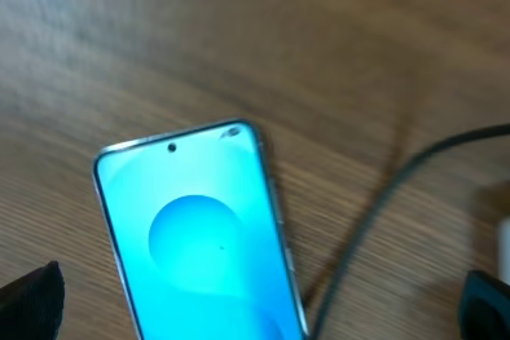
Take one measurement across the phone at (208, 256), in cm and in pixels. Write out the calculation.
True size ≈ 7.0 cm
Endpoints: (122, 277), (283, 238)
Size in pixels = √((283 − 122)² + (277 − 238)²) = 166 px
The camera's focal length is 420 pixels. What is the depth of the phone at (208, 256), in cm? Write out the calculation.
Depth = focal length × true size ÷ size in pixels = 420 × 7.0 ÷ 166 = 17.7 cm
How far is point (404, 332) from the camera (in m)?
0.183
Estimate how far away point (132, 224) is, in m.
0.175
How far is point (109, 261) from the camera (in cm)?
18.2
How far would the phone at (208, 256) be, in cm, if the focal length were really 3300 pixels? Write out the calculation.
Depth = focal length × true size ÷ size in pixels = 3300 × 7.0 ÷ 166 = 139.2 cm
